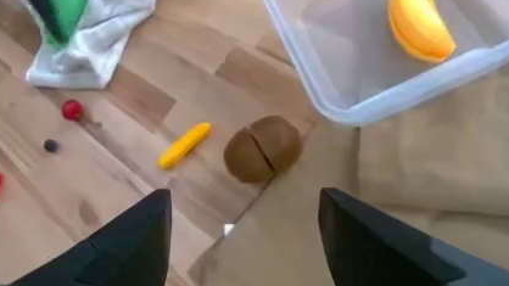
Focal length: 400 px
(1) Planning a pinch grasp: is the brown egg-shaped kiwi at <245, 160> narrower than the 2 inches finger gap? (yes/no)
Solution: yes
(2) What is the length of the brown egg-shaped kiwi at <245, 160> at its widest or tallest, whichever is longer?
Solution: 1.7 inches
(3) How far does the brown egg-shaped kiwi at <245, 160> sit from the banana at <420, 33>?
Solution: 6.8 inches
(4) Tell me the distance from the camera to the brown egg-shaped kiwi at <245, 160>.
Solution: 12.7 inches
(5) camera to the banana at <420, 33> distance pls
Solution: 12.4 inches
